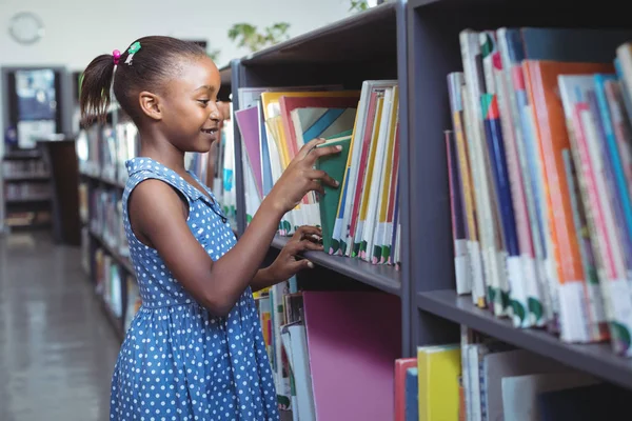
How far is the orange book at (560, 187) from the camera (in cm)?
75.0
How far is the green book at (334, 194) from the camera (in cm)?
127.6
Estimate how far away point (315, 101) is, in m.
1.540
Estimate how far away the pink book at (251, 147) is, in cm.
162.8
